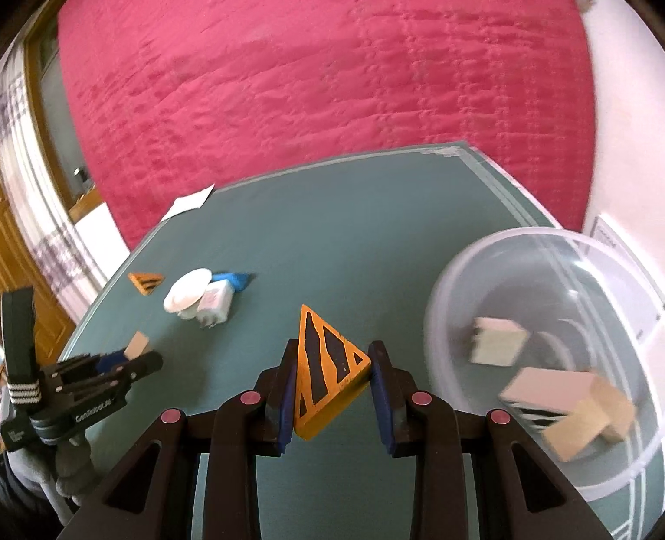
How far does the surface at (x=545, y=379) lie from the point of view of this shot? Approximately 11.1 cm.
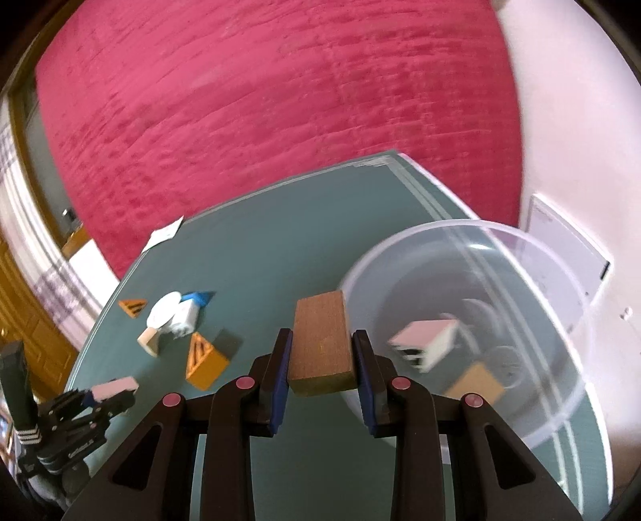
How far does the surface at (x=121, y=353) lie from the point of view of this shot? Approximately 28.9 cm.
